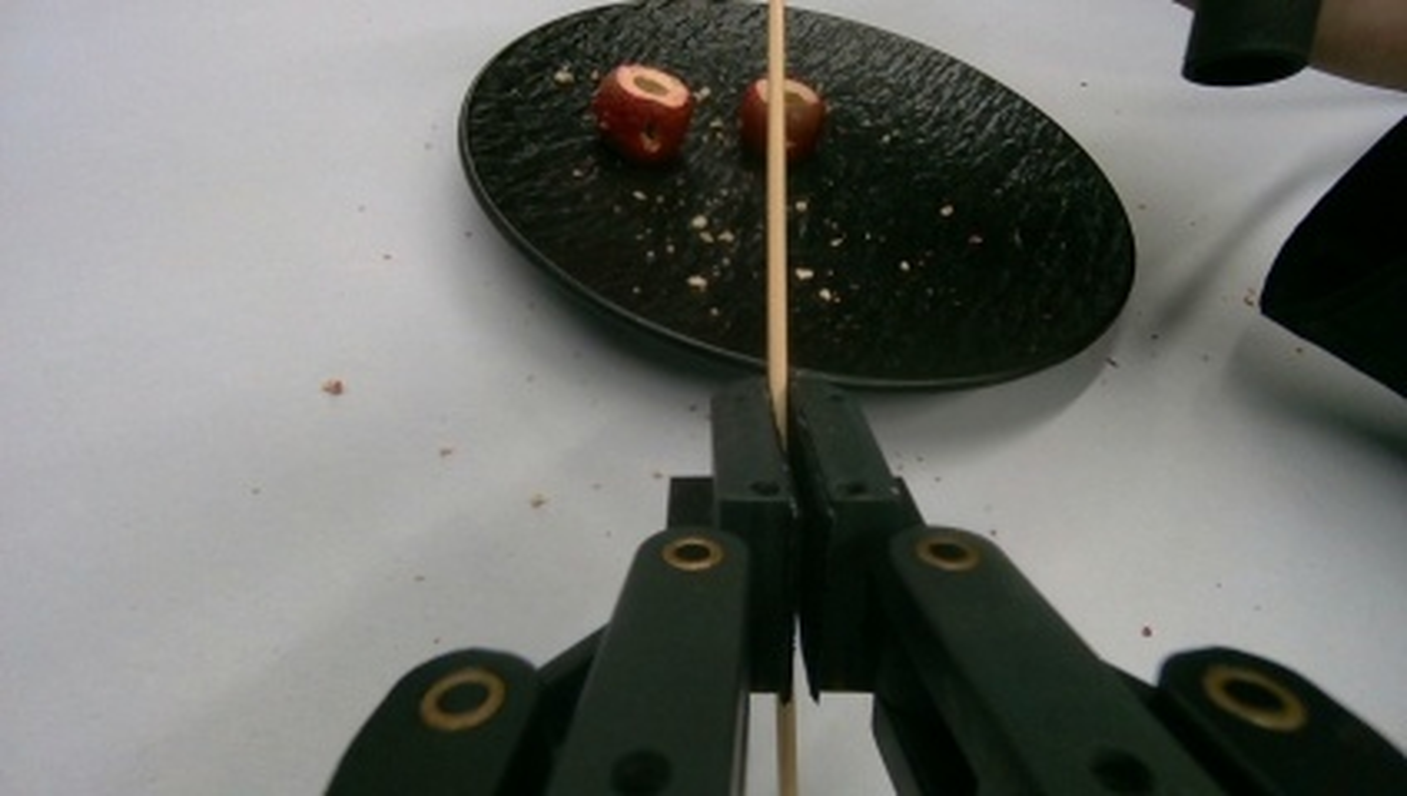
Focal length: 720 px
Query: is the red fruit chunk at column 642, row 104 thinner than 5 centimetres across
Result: yep
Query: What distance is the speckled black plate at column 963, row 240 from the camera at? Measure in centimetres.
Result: The camera is 22.5 centimetres from the speckled black plate at column 963, row 240.
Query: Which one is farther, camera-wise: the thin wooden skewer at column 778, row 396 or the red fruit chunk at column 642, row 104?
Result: The red fruit chunk sits farther back.
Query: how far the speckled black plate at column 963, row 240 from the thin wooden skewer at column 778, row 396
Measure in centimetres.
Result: ~15.0 centimetres
